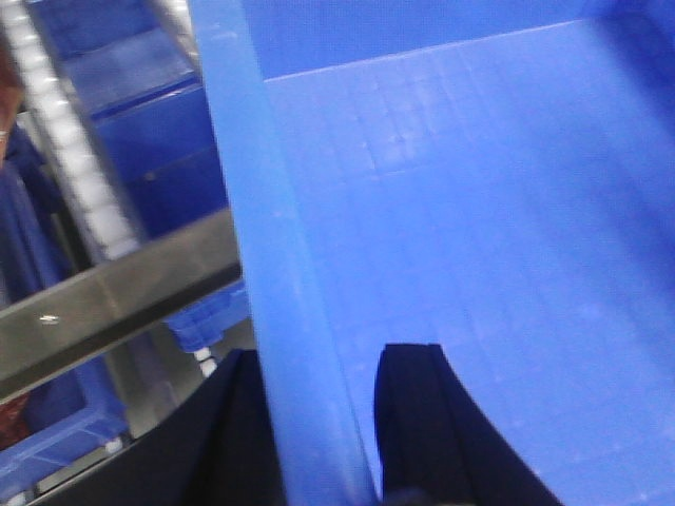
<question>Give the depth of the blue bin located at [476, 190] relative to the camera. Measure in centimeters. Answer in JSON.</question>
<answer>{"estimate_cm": 30}</answer>
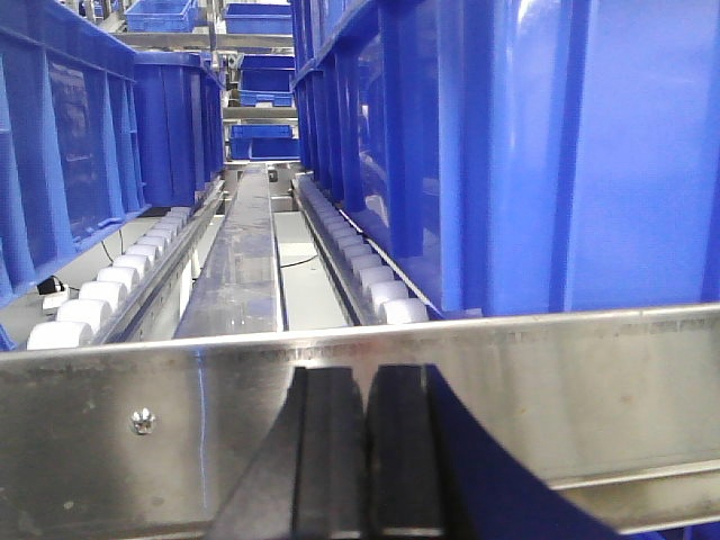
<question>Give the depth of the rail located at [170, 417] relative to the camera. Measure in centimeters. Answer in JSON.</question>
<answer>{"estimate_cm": 20}</answer>
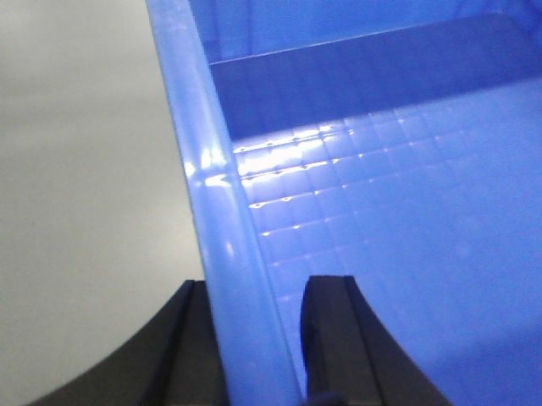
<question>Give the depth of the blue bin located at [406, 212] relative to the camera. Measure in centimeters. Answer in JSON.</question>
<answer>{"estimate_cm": 27}</answer>
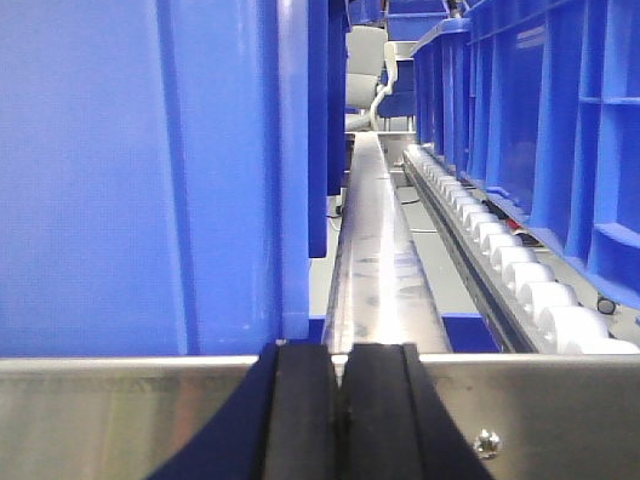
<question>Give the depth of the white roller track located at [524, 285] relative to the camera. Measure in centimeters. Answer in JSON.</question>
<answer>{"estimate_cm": 31}</answer>
